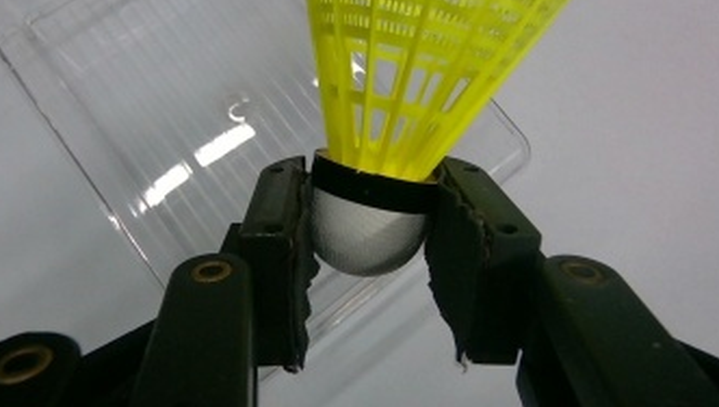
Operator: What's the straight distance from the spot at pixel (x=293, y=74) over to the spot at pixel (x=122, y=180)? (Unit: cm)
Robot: 11.7 centimeters
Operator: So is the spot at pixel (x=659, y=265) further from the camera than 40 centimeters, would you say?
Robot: No
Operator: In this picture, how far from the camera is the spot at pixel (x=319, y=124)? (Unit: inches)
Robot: 10.8 inches
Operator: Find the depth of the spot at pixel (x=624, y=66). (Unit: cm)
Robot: 30.3 centimeters
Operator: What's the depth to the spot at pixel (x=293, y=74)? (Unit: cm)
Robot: 27.8 centimeters
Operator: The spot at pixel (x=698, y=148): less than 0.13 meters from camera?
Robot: No
